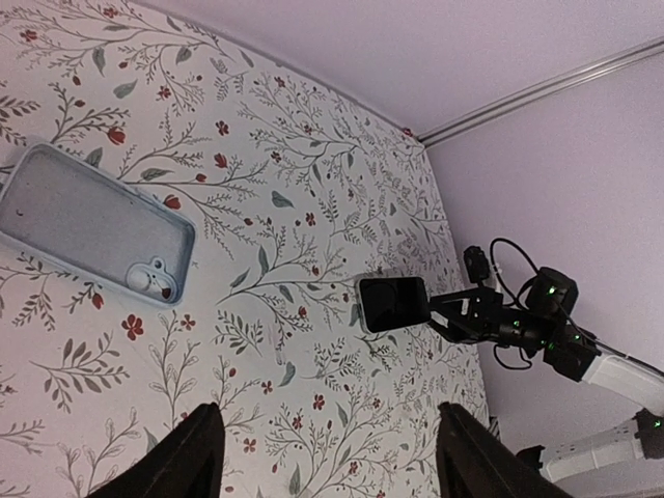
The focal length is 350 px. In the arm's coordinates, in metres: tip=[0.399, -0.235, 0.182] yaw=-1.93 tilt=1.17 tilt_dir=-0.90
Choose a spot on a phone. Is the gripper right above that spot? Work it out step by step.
Phone: at (392, 303)
Spot straight below the gripper: (126, 397)
Gap right in the picture ~ 0.328 m
Gap up in the picture ~ 0.145 m
Picture right, in the arm's axes = (cos(yaw), sin(yaw)) = (cos(-1.93), sin(-1.93)) = (-0.352, -0.936)
Picture up, in the arm's axes = (-sin(yaw), cos(yaw)) = (0.936, -0.352)
Move = gap right * picture right + gap up * picture up = 0.328 * (-0.352, -0.936) + 0.145 * (0.936, -0.352) = (0.020, -0.358) m
New position = tip + move = (0.399, -0.235) + (0.020, -0.358) = (0.419, -0.593) m
Distance to move = sqrt(0.020**2 + (-0.358)**2) = 0.359 m
Lined up (within 0.02 m)? 0.359 >= 0.02, so no
